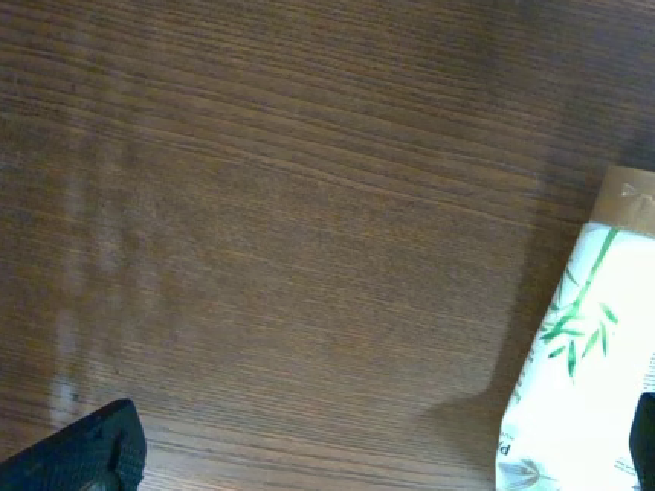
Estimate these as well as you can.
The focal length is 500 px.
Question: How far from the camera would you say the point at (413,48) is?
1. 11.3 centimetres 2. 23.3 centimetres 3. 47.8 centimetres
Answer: 2. 23.3 centimetres

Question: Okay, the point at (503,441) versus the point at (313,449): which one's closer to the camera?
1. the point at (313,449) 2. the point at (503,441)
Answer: 2. the point at (503,441)

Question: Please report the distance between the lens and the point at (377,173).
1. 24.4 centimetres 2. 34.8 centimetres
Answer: 1. 24.4 centimetres

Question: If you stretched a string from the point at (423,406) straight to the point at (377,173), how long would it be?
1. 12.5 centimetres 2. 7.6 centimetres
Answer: 1. 12.5 centimetres

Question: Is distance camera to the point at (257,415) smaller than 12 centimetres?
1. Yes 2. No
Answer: 2. No

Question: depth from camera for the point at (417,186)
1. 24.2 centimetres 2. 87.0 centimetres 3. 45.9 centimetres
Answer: 1. 24.2 centimetres

